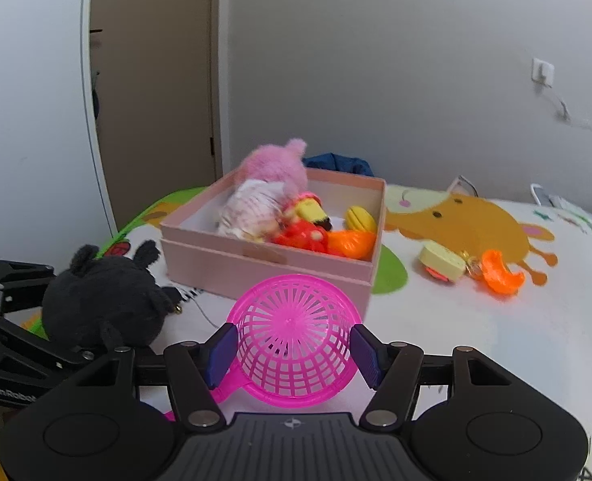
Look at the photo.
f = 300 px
<question>Point to a pink strainer, then give the depth in inches.</question>
<answer><292, 345>, 5.2 inches</answer>
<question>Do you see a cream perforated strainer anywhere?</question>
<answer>No</answer>
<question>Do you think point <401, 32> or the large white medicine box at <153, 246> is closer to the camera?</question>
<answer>No large white medicine box visible</answer>
<question>For the log: distance between point <482, 368> and the orange plastic slice at <502, 275>?</question>
<answer>11.1 inches</answer>
